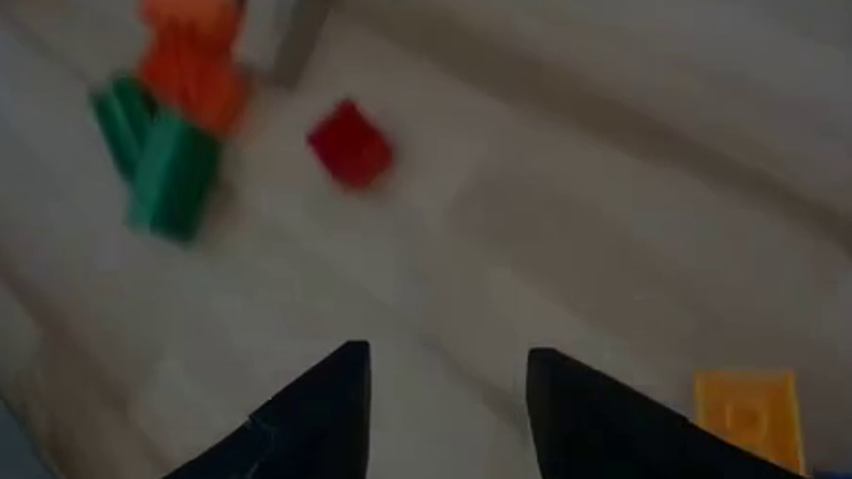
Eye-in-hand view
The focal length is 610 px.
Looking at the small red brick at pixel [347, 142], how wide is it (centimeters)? I'd put it at 3.8 centimeters.
